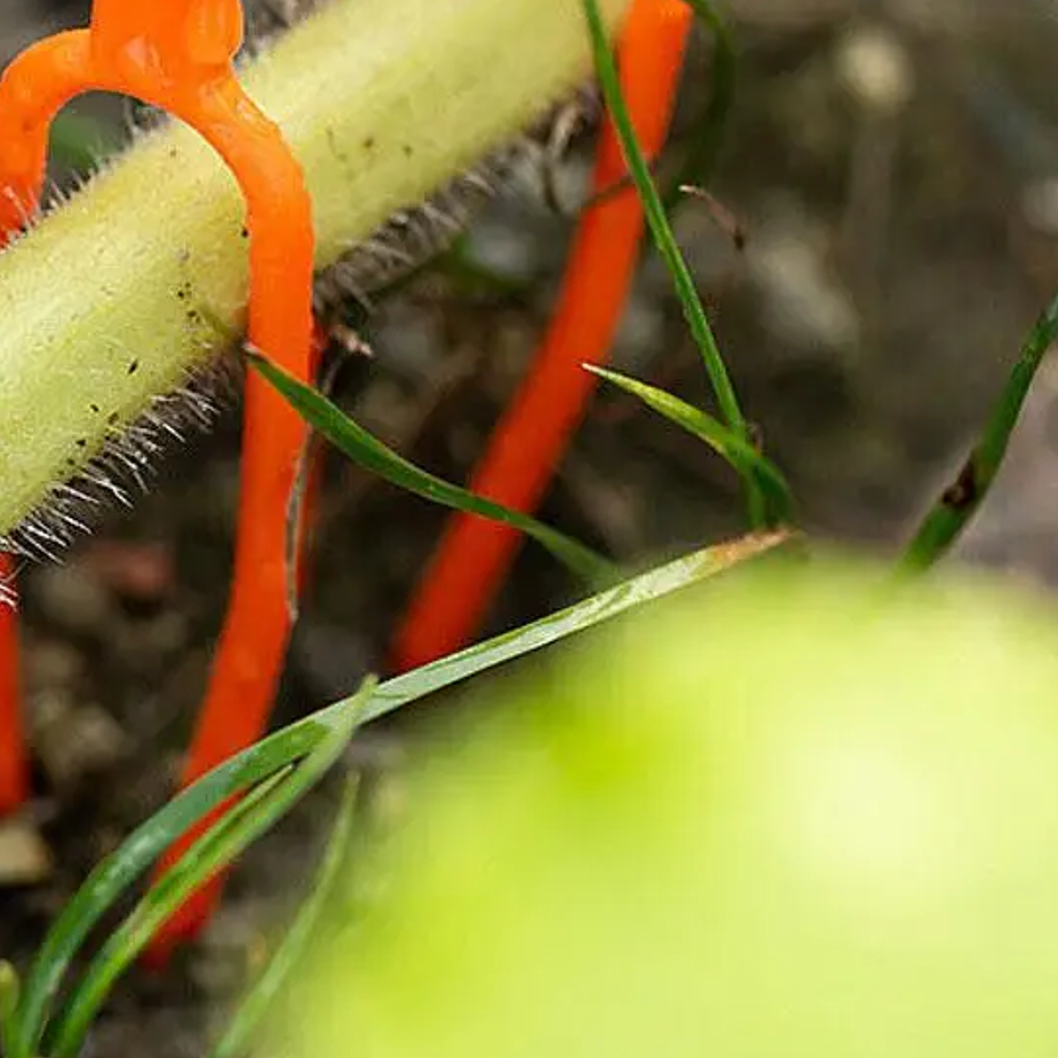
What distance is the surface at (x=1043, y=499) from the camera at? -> 35.2 cm
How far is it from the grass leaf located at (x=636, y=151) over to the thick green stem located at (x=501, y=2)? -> 3.2 cm
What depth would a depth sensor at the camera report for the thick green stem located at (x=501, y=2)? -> 31.0 cm
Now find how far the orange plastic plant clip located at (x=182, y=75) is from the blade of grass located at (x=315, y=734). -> 4.7 cm
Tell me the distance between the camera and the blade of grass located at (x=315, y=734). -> 26.5 cm
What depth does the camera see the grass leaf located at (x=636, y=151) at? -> 28.2 cm
